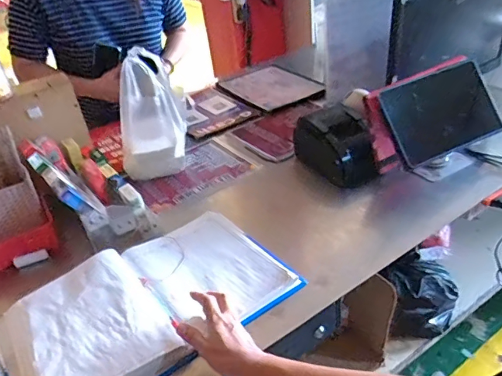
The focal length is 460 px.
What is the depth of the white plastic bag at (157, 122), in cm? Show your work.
Edges: (140, 47), (149, 180)
Physical span ≈ 30.7 cm
Span in the image = sqrt((149 - 140)^2 + (180 - 47)^2) = 133 px
Distance = focal length * physical span / span in the image = 460 * 30.7 / 133 = 106.2 cm
